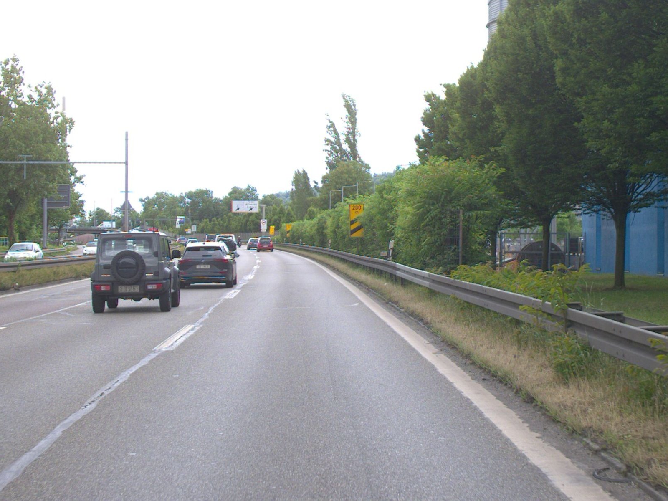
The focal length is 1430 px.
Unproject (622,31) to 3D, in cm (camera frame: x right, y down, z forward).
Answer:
(601, -452, 2982)

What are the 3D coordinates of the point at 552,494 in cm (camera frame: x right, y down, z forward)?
(129, 144, 848)

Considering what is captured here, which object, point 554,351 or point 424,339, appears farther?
point 424,339

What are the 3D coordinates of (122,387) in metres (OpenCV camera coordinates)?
(-2.17, 1.39, 14.62)

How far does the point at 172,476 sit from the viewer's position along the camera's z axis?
902cm

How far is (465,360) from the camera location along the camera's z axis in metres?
17.1

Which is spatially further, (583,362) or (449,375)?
(449,375)

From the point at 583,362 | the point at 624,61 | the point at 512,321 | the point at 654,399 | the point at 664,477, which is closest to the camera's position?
the point at 664,477

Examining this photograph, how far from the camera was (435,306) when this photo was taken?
25.5 meters

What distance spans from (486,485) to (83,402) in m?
5.49

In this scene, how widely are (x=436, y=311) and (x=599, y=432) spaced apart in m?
14.1

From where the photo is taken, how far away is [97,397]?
1355 centimetres

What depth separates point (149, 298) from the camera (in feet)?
95.7

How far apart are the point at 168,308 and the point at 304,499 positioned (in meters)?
20.9

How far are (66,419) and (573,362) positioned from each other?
173 inches

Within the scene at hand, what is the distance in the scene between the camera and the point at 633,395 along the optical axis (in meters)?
11.4

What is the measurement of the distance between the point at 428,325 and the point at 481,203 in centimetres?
920

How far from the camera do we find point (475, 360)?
16845 millimetres

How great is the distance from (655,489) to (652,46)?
22.7 m

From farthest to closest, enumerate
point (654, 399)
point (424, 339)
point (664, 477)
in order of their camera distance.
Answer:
point (424, 339), point (654, 399), point (664, 477)

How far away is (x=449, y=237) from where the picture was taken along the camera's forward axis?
32.0 metres

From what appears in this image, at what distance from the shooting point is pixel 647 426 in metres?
10.2
